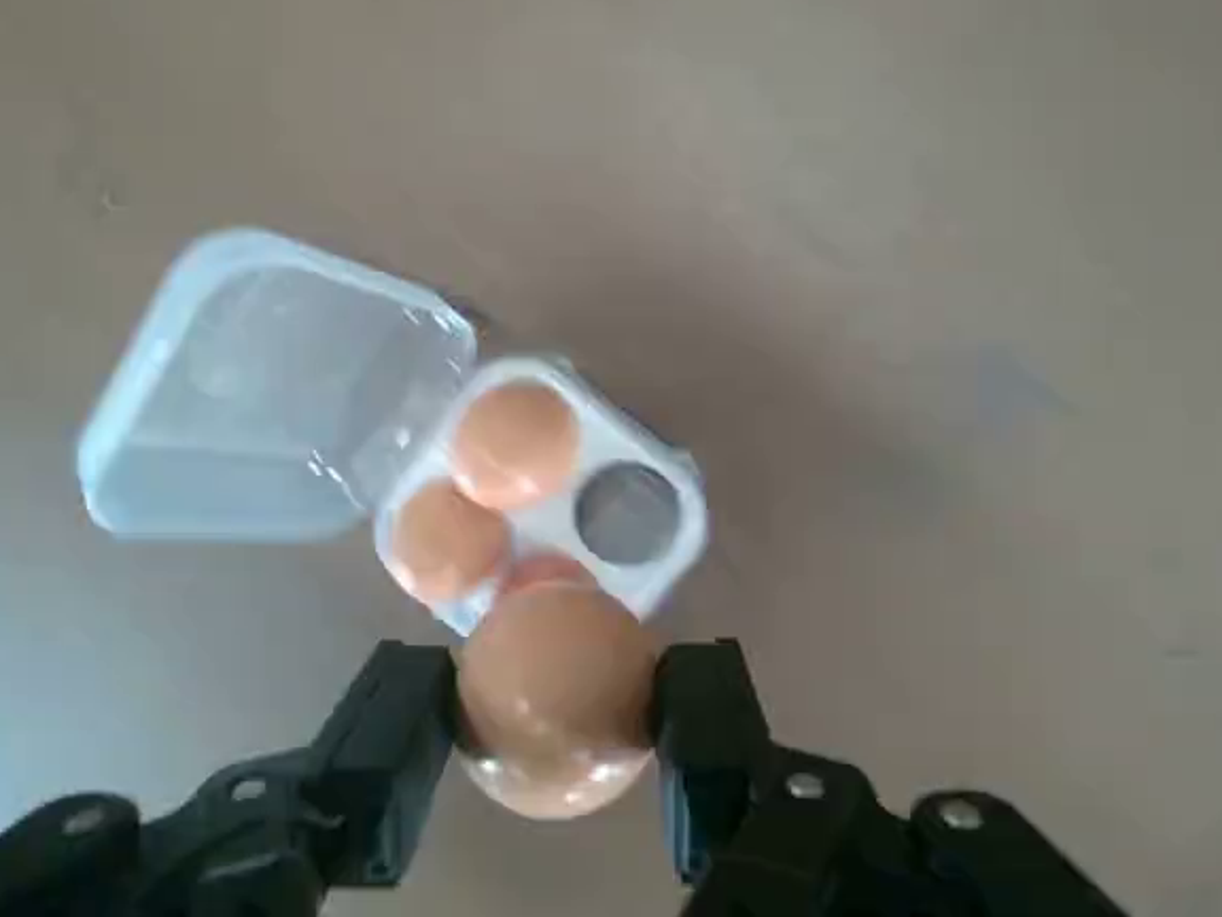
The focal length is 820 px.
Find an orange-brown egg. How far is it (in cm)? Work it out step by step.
Location: (450, 544)
Edges: (405, 504), (482, 581)
Size in pixels = sqrt((482 - 405)^2 + (581 - 504)^2) = 109 px
True size ≈ 3.9 cm
Distance = focal length * true size / size in pixels = 820 * 3.9 / 109 = 29.3 cm
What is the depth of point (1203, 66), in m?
0.27
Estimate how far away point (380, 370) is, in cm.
29.6
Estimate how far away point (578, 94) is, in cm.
30.0
